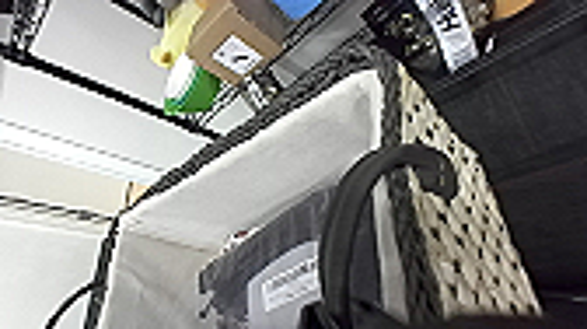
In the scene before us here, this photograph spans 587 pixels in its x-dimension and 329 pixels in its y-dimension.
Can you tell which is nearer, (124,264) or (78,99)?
(124,264)

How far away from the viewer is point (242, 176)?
0.274 metres

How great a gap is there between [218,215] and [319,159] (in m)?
0.144

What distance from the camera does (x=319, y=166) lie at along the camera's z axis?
0.252m

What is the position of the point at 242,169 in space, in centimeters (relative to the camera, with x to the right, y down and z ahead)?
(-3.7, 0.2, 26.6)

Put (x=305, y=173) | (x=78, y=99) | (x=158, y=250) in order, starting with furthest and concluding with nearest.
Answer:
(x=78, y=99), (x=158, y=250), (x=305, y=173)

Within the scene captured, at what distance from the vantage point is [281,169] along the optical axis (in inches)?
10.14

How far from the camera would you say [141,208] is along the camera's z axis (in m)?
0.336

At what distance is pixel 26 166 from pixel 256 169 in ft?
3.742

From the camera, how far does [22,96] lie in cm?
78.1

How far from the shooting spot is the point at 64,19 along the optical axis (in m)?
0.644

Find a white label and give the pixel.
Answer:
(291, 288)

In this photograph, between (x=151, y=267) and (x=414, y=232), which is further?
(x=151, y=267)

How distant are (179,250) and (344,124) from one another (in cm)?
26.2

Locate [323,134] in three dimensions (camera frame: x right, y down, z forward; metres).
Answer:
(0.028, -0.024, 0.224)

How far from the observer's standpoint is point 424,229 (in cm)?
10.0

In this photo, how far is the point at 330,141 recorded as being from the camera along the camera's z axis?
9.02 inches

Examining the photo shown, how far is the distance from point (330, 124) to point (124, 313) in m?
0.275
